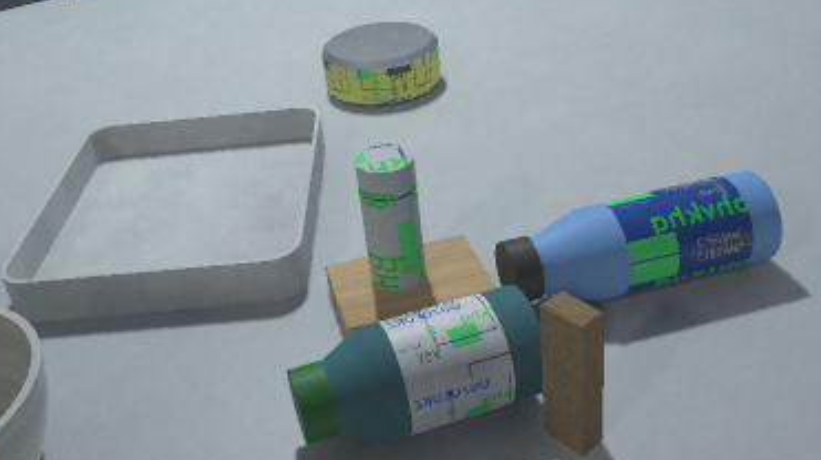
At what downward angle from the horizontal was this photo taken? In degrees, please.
33
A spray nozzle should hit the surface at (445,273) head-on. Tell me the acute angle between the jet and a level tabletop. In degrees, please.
90
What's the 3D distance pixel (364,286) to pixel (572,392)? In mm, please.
131
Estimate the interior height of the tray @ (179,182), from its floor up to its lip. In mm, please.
22
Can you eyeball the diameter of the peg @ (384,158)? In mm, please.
27
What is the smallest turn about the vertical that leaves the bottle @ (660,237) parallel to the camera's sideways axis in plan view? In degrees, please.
15
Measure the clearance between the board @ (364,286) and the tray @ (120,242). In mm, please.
12
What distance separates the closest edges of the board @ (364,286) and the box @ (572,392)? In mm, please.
70
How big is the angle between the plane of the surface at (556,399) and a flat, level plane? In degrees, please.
90
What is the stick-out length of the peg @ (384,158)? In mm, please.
64
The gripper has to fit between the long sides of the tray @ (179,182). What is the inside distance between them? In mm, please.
149
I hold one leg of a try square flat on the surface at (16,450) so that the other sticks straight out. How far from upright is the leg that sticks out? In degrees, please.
77
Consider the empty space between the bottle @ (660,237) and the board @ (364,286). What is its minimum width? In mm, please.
4
